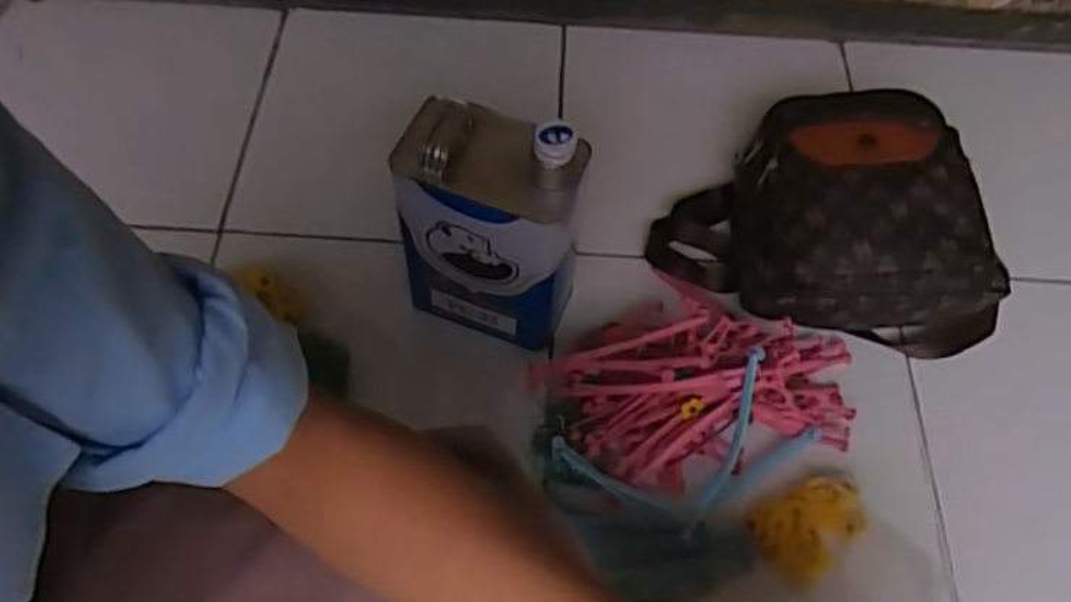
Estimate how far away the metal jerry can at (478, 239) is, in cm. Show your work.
Edge pixels: (486, 107), (486, 334)
Actual span ≈ 23.0 cm
Apparent span = 334 − 107 = 227 px
Focal length ≈ 830 px
Depth = focal length × actual span / apparent span = 830 × 23.0 / 227 = 84.1 cm
